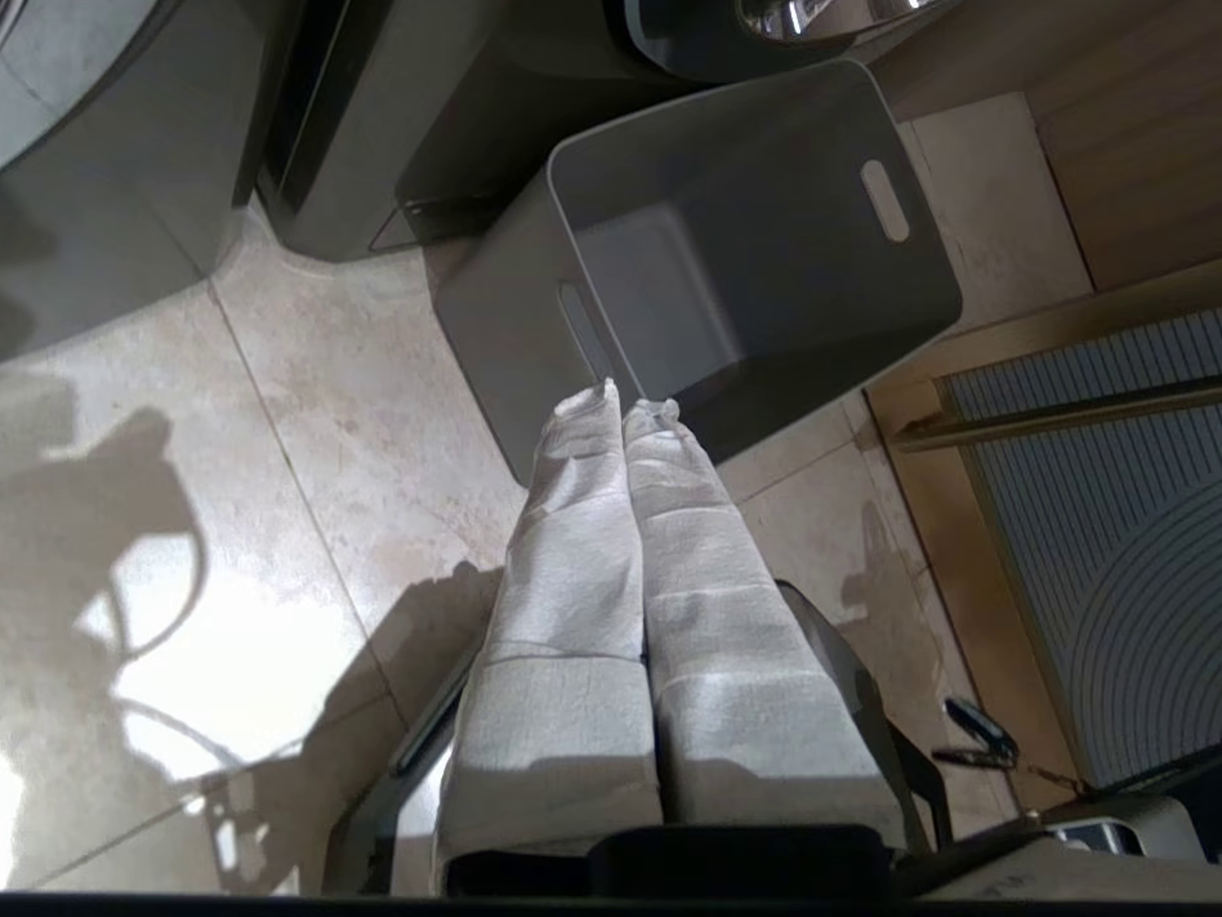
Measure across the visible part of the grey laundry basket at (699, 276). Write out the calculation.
Actual size ≈ 44.4 cm
Edges: (465, 374), (919, 186)
Size in the image = √((919 - 465)² + (374 - 186)²) = 491 px
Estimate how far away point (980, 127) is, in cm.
125.6
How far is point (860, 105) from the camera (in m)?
0.739
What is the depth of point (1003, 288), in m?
1.216
